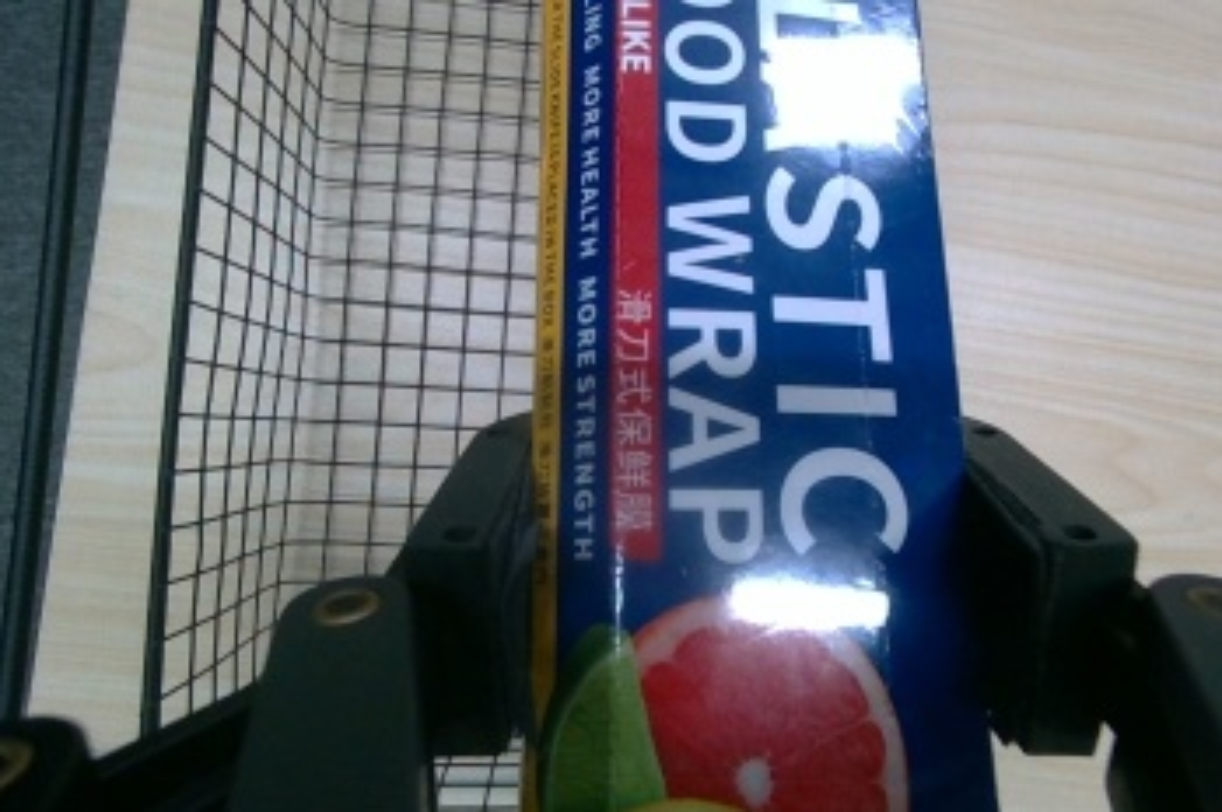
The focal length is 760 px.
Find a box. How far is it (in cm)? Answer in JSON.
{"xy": [758, 708], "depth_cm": 7.7}
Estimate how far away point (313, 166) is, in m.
0.242
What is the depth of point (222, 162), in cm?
24.4
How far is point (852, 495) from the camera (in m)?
0.085
